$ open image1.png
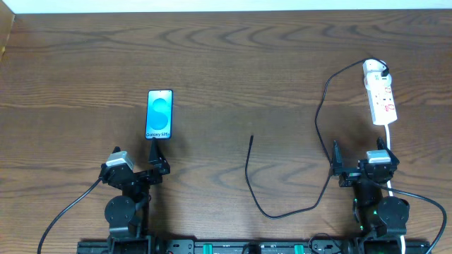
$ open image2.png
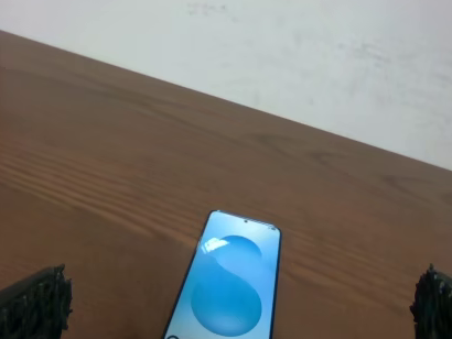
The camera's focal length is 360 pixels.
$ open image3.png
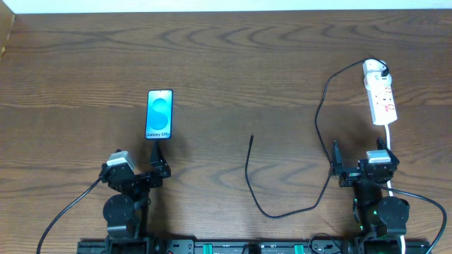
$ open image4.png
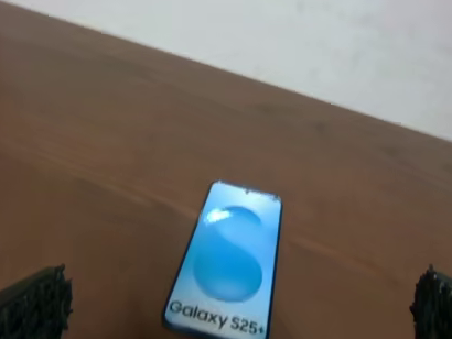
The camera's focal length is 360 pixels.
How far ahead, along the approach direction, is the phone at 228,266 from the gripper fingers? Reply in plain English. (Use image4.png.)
The approach depth from the fingertips to the phone at 228,266 is about 0.149 m.

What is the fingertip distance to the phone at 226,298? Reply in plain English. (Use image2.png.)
The phone at 226,298 is located 0.197 m from the end effector's fingertips.

